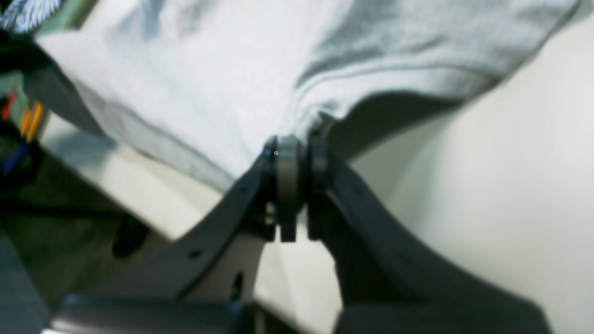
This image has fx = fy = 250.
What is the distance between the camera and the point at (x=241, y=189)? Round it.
9 centimetres.
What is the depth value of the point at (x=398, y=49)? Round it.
19 centimetres.
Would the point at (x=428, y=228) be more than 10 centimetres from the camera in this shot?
Yes.
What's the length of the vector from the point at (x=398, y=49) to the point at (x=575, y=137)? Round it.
12 centimetres.
